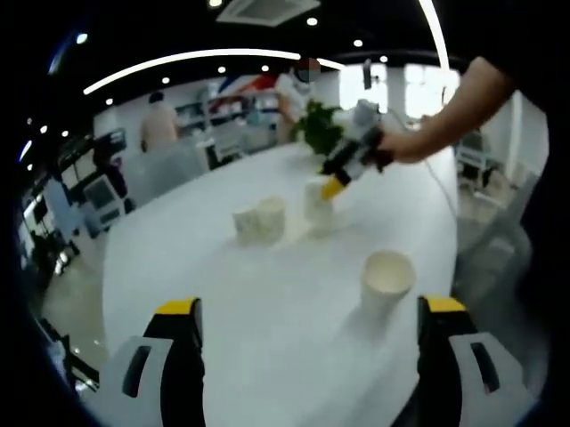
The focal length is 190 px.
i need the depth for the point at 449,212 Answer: Approx. 46.6 cm
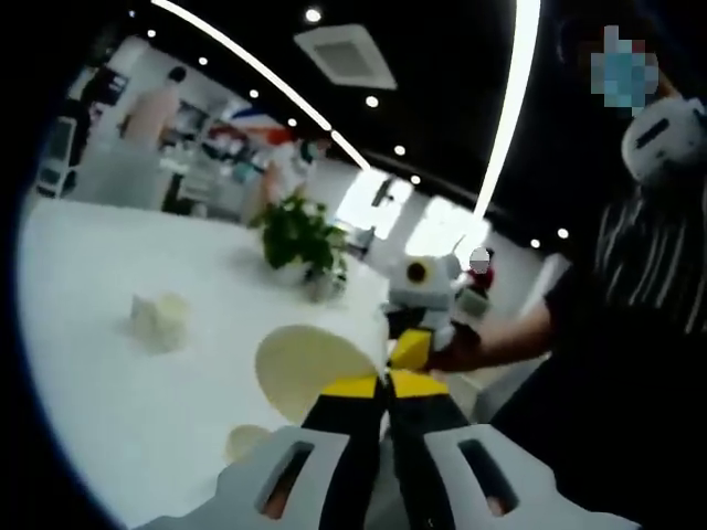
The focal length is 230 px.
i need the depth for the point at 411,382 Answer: Approx. 9.4 cm
